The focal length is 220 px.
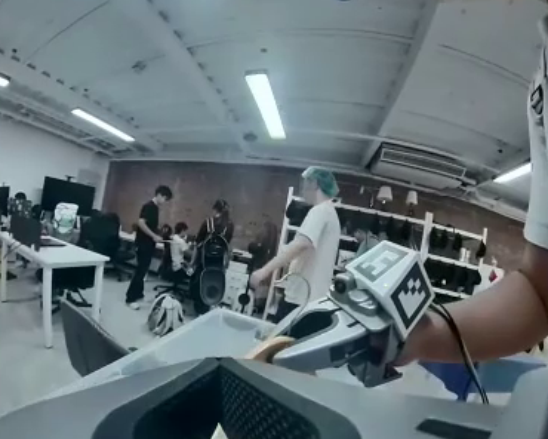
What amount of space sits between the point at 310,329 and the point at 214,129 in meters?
3.950

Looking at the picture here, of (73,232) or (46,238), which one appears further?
(73,232)

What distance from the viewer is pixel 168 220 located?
4.088 m

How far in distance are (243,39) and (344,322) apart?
2.304 metres

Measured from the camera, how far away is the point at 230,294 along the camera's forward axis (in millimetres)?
3365

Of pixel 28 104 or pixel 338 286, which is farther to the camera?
pixel 28 104

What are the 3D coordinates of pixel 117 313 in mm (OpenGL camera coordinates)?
(-1740, -1072, -1981)

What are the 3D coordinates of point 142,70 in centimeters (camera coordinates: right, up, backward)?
(-139.2, 179.6, -207.3)

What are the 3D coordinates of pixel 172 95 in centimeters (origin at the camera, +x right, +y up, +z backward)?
(-128.1, 173.5, -266.1)

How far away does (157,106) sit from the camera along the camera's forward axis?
2.901 meters

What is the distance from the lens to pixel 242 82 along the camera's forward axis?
2382 millimetres

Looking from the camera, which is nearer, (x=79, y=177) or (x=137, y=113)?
(x=137, y=113)

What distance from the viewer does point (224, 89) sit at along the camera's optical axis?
2.531 metres

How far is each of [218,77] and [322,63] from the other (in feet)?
3.689

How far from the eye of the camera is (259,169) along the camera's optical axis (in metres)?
4.029

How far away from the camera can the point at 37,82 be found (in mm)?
1640

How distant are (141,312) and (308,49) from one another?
3295 millimetres

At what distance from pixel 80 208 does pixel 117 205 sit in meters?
0.863

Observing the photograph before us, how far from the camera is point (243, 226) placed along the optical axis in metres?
3.919

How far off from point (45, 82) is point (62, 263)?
2675mm

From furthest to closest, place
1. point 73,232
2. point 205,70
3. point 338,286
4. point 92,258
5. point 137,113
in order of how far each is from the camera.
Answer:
1. point 137,113
2. point 73,232
3. point 205,70
4. point 92,258
5. point 338,286

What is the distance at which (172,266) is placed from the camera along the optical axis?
2973 mm

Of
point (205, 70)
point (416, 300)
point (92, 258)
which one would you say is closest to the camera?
point (416, 300)
